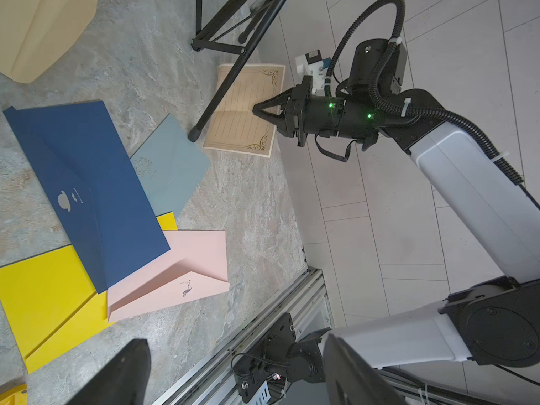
Looking at this photo, which side of the pink envelope located at (185, 276) holds the navy envelope located at (68, 139), left or right?
Left.
On the horizontal interval spanning the centers of the yellow envelope located at (52, 302) and the pink envelope located at (185, 276), which end, left or right, is the pink envelope located at (185, 276) at?
Right.
Suppose a hand presses on the camera-view right side of the yellow envelope located at (52, 302) and shoves it sideways; will the yellow envelope located at (52, 302) go away from the gripper or toward the gripper?
Away from the gripper.
